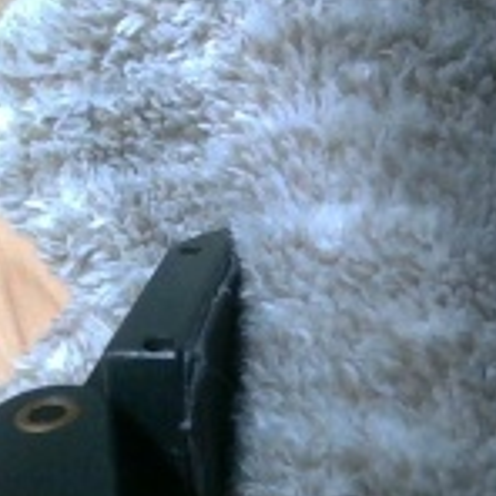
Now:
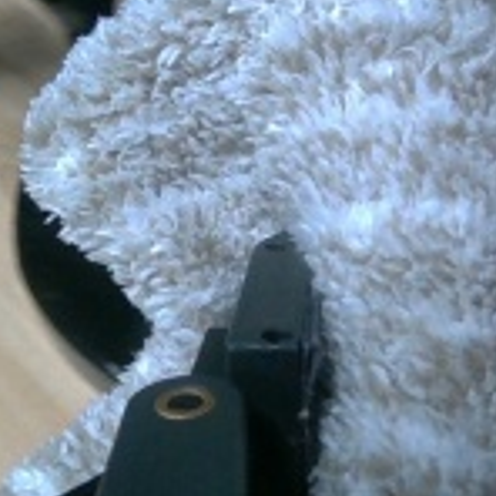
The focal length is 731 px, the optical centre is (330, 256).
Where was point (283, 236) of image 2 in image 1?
moved
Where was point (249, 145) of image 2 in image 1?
moved
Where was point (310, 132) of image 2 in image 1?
moved
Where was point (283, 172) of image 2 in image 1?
moved
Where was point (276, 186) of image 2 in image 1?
moved
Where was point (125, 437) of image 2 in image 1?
on the gripper
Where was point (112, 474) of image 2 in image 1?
on the gripper
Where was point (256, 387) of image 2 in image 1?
on the gripper
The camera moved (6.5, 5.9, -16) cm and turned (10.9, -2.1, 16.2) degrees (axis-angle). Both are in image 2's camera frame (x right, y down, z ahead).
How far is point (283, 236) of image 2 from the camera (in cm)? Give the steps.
Same point in image 1: it moved, so can't triangulate
Estimated depth: about 11.8 cm
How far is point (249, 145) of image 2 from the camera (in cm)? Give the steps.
Same point in image 1: it moved, so can't triangulate
Estimated depth: about 14.9 cm
